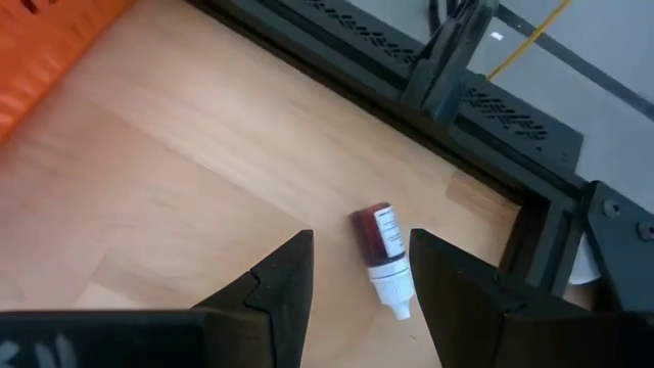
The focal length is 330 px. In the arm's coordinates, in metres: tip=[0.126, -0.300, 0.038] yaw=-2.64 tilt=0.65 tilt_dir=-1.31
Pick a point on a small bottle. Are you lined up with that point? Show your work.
Small bottle: pixel (378, 231)
Going straight down, the gripper lands at: (338, 250)
Gap right in the image ~ 0.014 m
Gap up in the image ~ 0.007 m
Image right, in the arm's axes = (cos(yaw), sin(yaw)) = (cos(-2.64), sin(-2.64)) = (-0.877, -0.481)
Image up, in the arm's axes = (-sin(yaw), cos(yaw)) = (0.481, -0.877)
Move = gap right * image right + gap up * image up = 0.014 * (-0.877, -0.481) + 0.007 * (0.481, -0.877) = (-0.009, -0.013) m
New position = tip + move = (0.126, -0.300) + (-0.009, -0.013) = (0.117, -0.313) m
Length of the move = sqrt((-0.009)**2 + (-0.013)**2) = 0.016 m
Lined up (within 0.02 m)? 0.016 < 0.02, so yes
